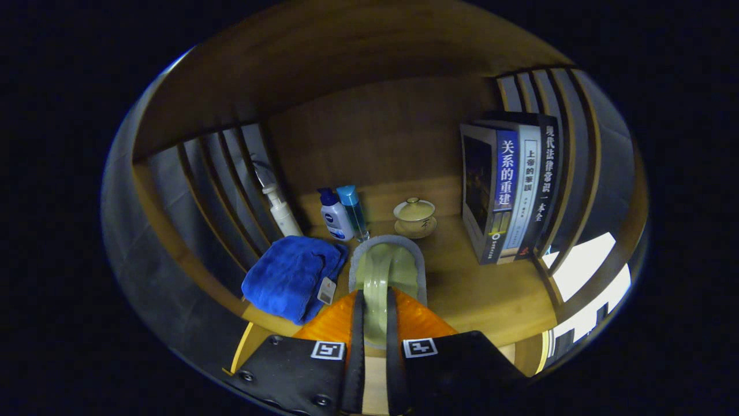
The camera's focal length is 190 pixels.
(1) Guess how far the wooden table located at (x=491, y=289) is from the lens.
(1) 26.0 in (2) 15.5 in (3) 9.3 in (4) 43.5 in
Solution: 3
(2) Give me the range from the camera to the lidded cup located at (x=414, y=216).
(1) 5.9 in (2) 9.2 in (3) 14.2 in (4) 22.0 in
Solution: 3
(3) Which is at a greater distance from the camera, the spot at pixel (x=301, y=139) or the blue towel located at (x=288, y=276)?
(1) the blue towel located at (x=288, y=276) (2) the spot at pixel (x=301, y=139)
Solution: 2
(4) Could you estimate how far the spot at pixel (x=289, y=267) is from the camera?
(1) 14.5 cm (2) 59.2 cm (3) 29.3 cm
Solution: 3
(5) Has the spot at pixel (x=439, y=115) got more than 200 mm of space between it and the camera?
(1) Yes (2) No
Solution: 1
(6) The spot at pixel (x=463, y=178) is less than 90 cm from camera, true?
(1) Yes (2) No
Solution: 1
